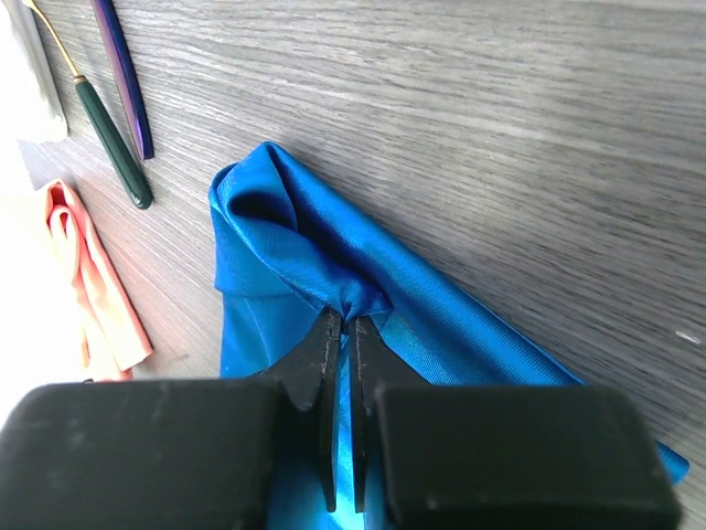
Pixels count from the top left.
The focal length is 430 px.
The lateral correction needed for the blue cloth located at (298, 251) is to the left.
